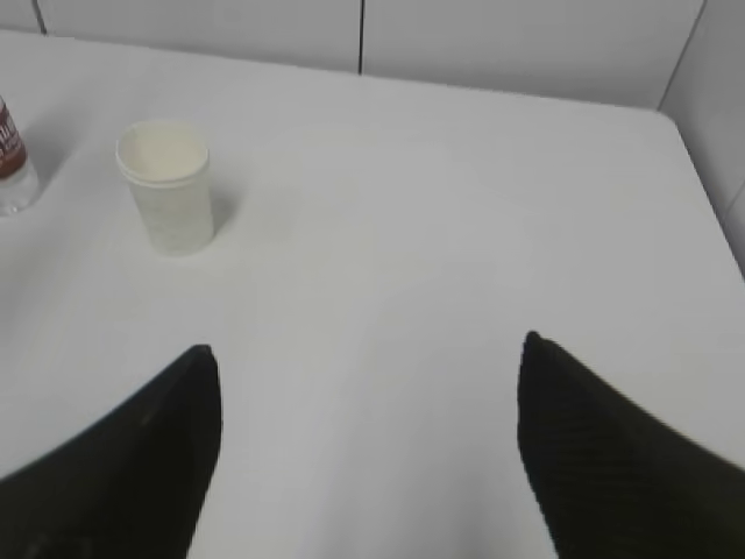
1. If the bottle at (x=19, y=179) and the cup swapped places, would the bottle at (x=19, y=179) end up farther left in the picture?
no
2. If this photo were rotated 180 degrees, would the cup end up left of centre?
no
